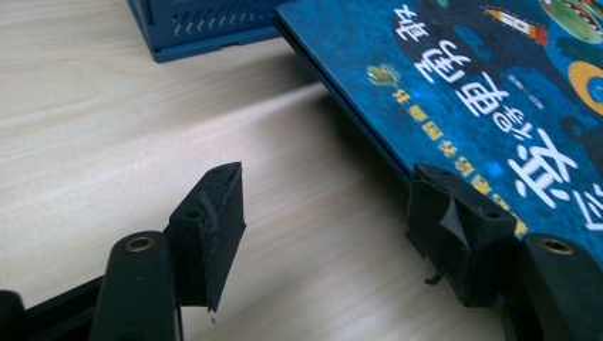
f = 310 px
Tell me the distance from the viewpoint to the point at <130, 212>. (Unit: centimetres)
The distance from the camera to the point at <130, 212> is 13.6cm.
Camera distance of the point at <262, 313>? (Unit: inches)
The range from the camera to the point at <262, 313> is 5.1in.
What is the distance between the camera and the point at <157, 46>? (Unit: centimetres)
The camera sees the point at <157, 46> at a depth of 16.8cm.
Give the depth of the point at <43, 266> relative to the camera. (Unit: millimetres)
The depth of the point at <43, 266> is 120mm.
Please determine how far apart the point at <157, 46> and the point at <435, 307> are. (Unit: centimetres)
The estimated distance from the point at <435, 307> to the point at <157, 46> is 19.8cm.
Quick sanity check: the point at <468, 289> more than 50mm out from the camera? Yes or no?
Yes
